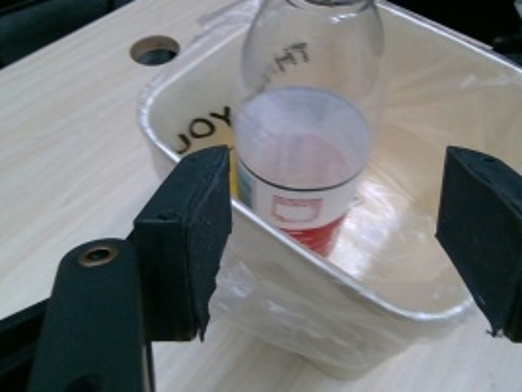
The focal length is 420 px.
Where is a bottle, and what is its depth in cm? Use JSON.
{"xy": [308, 86], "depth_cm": 14.9}
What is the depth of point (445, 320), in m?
0.138
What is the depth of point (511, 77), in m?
0.224
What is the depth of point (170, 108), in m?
0.202
